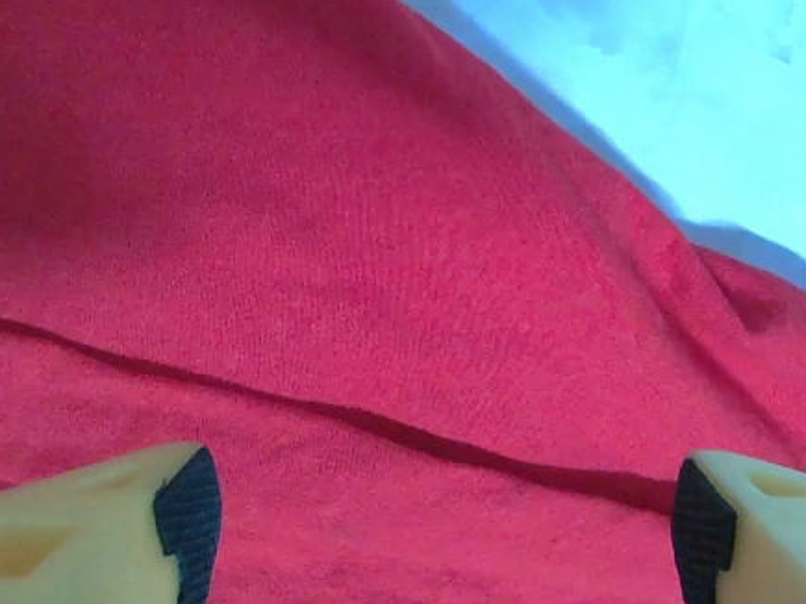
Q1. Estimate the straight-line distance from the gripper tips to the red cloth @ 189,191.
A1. 2.7 inches

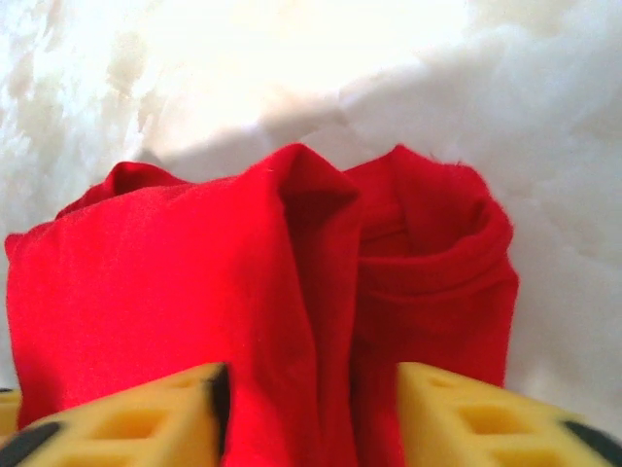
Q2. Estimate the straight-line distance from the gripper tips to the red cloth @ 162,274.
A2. 2.2 inches

